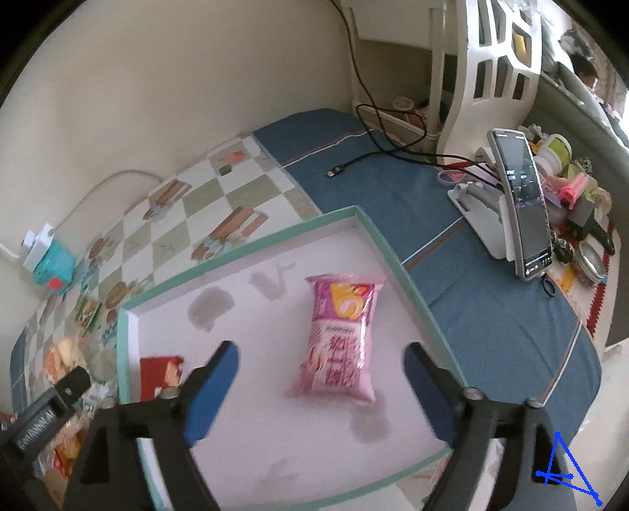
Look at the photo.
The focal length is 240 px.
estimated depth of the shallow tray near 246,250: 228mm.
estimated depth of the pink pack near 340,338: 161mm.
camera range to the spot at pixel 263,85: 343mm.
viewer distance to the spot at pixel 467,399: 63mm.
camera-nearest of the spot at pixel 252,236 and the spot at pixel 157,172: The spot at pixel 252,236.
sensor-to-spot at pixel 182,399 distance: 64mm.
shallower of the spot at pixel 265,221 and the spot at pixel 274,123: The spot at pixel 265,221.
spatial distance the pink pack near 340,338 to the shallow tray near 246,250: 129mm.
